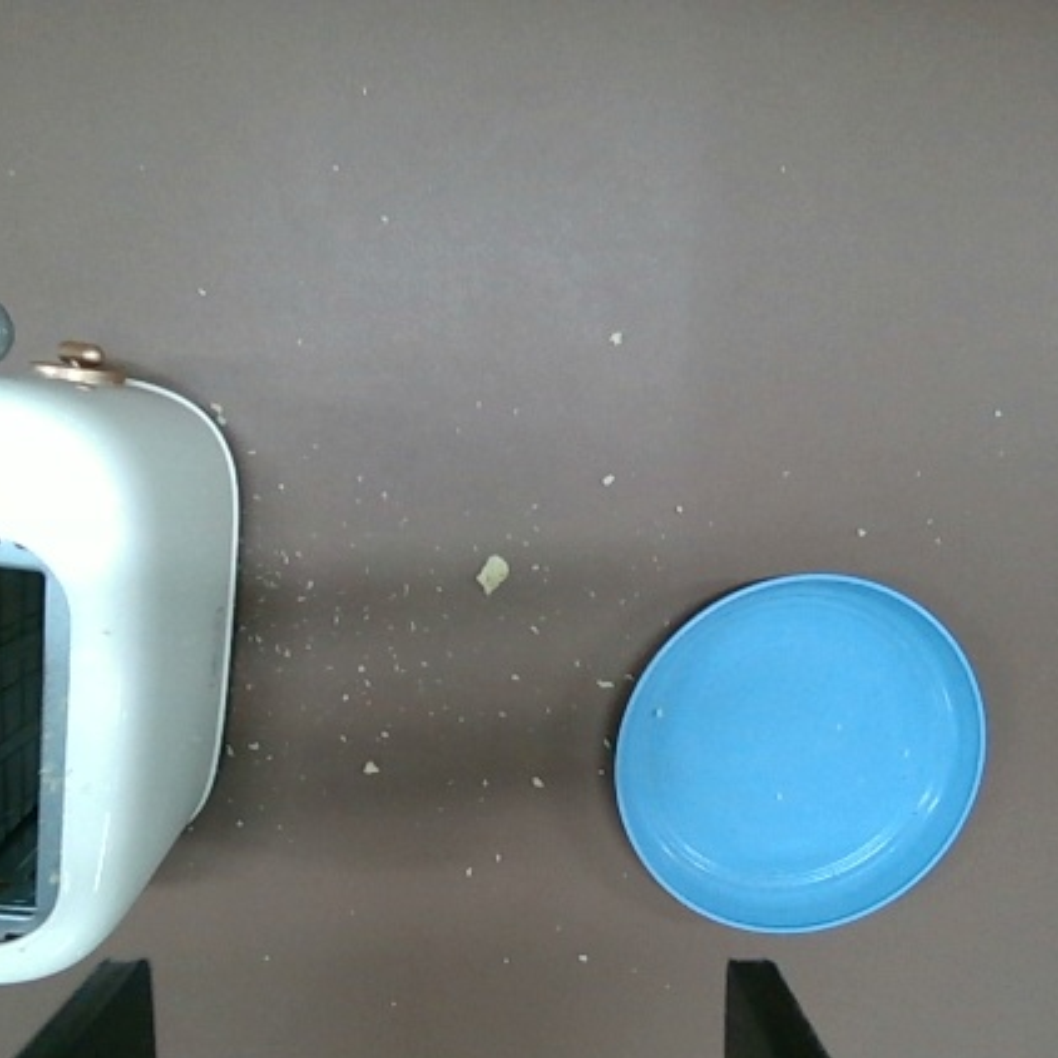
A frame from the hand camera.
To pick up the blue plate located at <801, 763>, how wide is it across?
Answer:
Roughly 200 mm.
